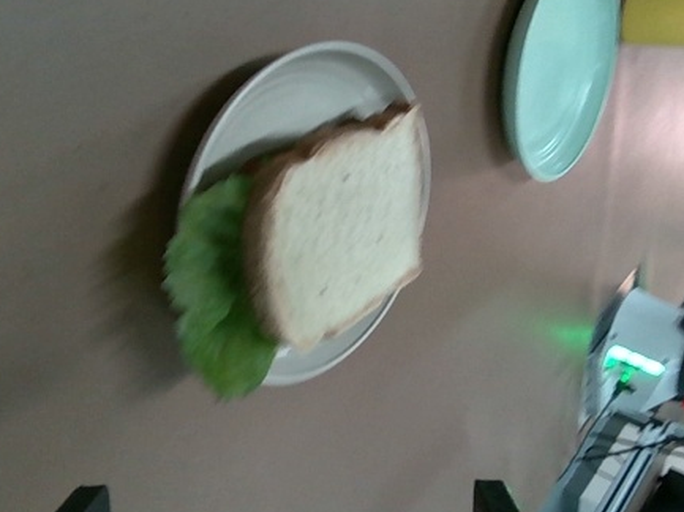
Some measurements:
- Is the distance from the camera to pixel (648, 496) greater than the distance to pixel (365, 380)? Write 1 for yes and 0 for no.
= 1
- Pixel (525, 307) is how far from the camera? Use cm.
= 68.6
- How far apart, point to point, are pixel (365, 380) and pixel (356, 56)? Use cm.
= 25.0
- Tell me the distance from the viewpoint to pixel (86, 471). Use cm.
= 30.9
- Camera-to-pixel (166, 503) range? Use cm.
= 35.6
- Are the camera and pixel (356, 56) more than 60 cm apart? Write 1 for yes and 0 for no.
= 0
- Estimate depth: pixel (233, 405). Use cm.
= 37.8
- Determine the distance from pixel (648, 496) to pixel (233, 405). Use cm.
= 179.8
